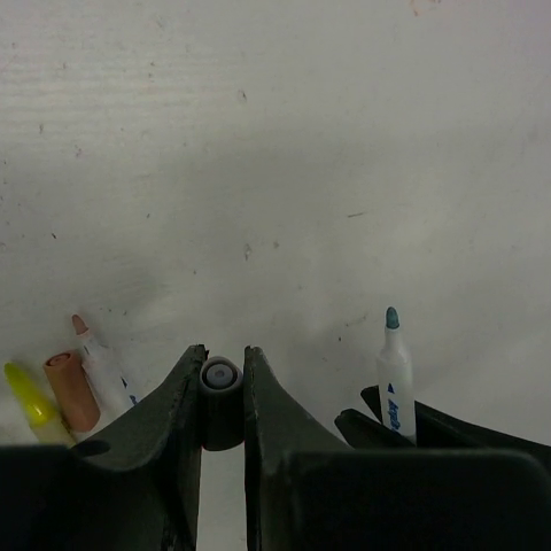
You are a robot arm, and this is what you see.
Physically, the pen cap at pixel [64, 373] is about 32 mm in length.
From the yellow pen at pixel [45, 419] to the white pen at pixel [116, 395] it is 27 mm.
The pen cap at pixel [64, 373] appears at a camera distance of 167 mm.
